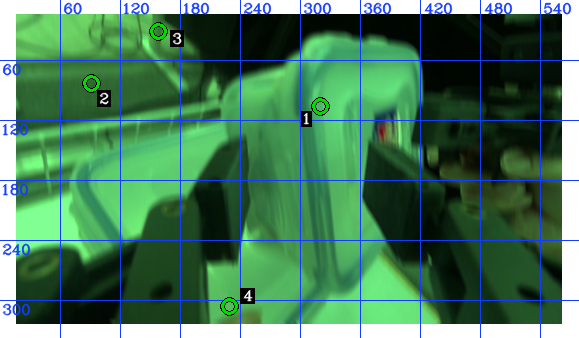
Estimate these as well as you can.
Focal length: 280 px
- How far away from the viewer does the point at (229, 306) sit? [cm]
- 11.7 cm
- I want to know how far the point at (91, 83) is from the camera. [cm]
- 137.5 cm
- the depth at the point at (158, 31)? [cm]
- 165.5 cm
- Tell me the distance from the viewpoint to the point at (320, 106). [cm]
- 9.7 cm
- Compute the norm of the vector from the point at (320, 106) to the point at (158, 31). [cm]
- 192.1 cm
